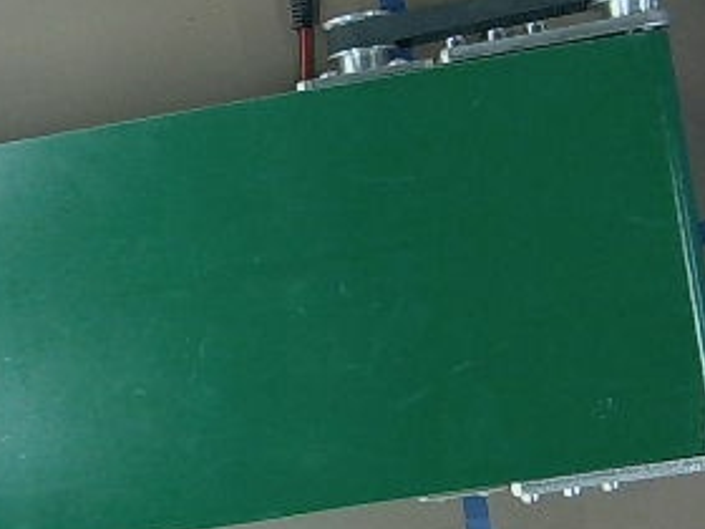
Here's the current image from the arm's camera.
Relative to the camera, the spot at (580, 225) sits at a depth of 41.4 centimetres.
How much farther the spot at (69, 39) is than the spot at (416, 419) from the camera: 6.6 centimetres.
The camera depth at the spot at (89, 409) is 41.9 centimetres.
Along the camera's viewing axis, the spot at (197, 353) is 41.8 centimetres out.
The distance between the lens and the spot at (386, 303) is 41.6 centimetres.
Relative to the camera, the spot at (26, 197) sits at a depth of 41.8 centimetres.
Measured point to point, the spot at (89, 409) and the spot at (416, 419) are 11.8 centimetres apart.
